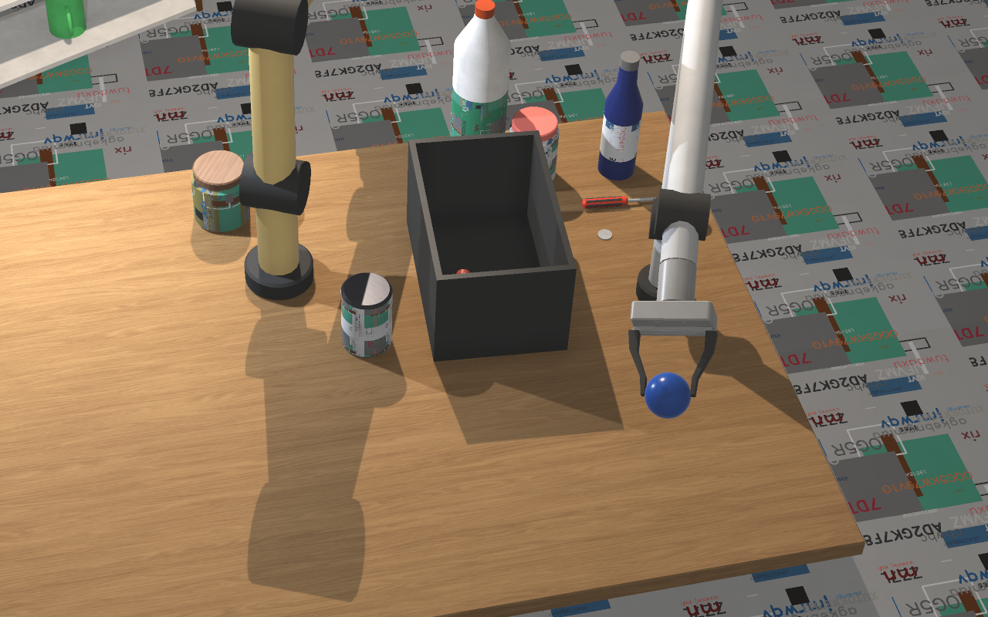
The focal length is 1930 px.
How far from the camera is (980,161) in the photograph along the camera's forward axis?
438.7 cm

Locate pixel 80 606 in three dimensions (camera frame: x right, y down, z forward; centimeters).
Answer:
(-53.5, 38.6, 249.6)

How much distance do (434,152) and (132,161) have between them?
1508 millimetres

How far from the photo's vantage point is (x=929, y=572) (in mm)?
3574

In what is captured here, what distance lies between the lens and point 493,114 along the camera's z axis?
301.9 cm

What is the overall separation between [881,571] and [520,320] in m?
1.138

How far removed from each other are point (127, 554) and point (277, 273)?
522 millimetres

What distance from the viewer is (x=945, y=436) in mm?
3808

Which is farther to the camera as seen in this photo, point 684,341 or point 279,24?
point 684,341

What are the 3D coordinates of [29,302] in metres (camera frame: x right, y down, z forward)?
(-0.690, -0.009, 2.865)

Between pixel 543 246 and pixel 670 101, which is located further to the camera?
pixel 670 101

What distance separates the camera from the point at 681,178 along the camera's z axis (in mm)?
2446

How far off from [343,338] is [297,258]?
0.510 feet

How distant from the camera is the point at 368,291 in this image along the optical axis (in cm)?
276.2

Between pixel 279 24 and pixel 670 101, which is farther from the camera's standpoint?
pixel 670 101

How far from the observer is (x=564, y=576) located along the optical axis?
2567 mm

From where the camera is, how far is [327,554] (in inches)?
101.31
